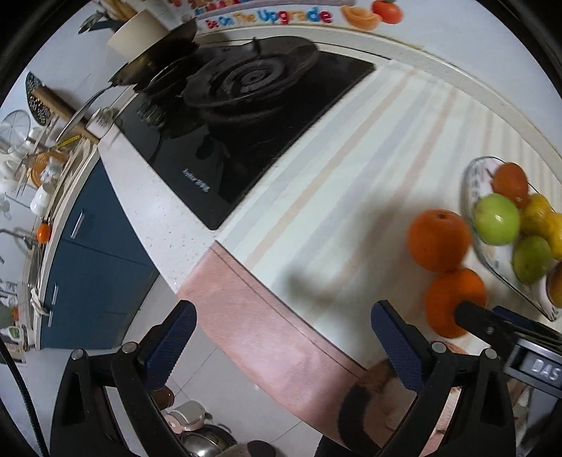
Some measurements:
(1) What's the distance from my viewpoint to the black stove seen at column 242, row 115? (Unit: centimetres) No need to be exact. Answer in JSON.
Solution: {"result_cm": 29}
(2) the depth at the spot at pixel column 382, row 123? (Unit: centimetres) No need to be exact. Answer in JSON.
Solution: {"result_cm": 24}
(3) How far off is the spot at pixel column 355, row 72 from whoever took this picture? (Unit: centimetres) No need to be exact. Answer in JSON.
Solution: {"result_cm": 28}
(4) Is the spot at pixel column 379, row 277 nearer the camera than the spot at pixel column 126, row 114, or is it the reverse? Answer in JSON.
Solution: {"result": "spot at pixel column 379, row 277"}
